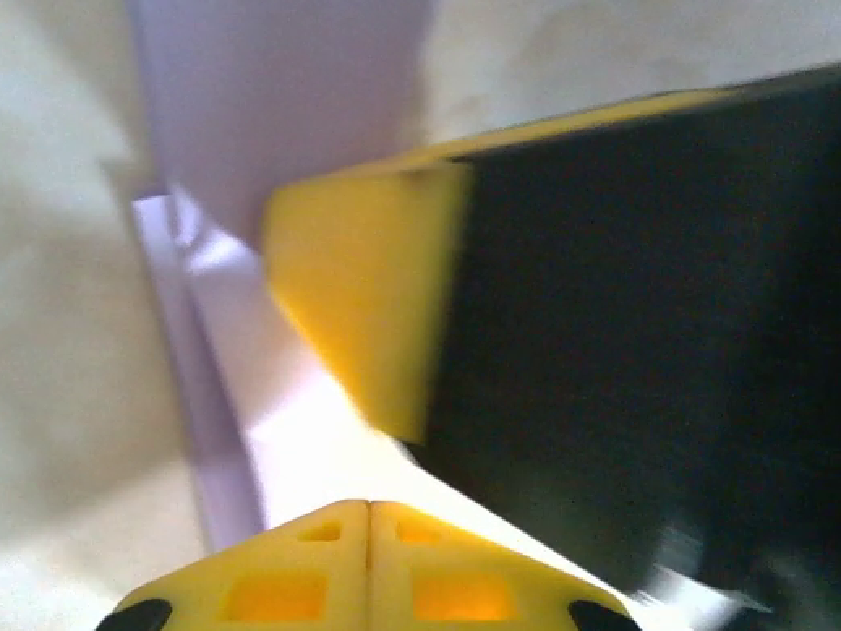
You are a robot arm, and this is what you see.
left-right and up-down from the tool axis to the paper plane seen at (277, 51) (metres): 0.014 to the left / 0.064 up
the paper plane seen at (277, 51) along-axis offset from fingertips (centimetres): 3.1
